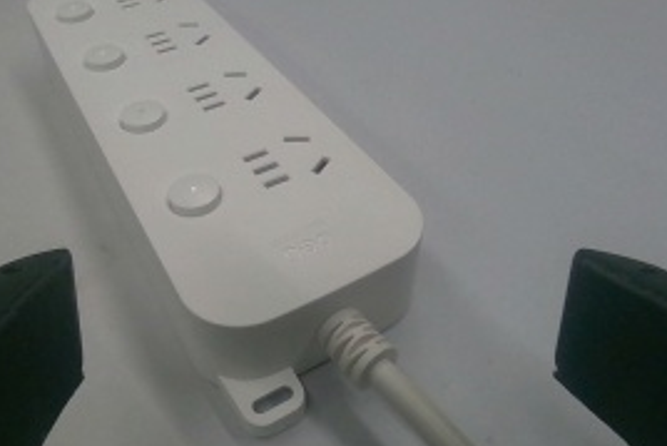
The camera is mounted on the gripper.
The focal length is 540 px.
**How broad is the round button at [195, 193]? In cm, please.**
1.4cm

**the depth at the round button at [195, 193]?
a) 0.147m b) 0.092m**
a

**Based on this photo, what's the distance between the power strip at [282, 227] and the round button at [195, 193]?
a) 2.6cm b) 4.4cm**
a

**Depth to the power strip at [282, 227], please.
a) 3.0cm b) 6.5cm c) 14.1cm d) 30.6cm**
c

